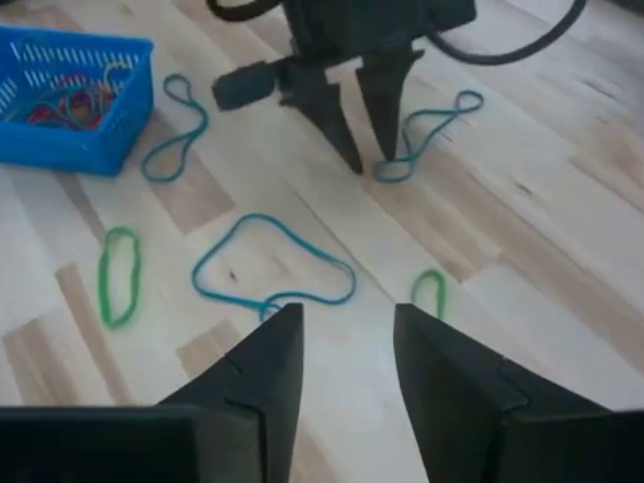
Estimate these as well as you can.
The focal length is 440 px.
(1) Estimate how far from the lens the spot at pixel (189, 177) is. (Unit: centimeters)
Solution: 34.5
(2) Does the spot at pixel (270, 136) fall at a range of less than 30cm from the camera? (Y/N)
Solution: N
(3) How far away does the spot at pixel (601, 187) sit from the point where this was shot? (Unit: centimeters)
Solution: 34.8
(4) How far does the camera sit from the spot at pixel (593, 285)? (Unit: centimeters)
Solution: 30.1
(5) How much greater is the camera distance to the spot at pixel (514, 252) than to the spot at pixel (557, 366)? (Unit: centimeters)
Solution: 4.3
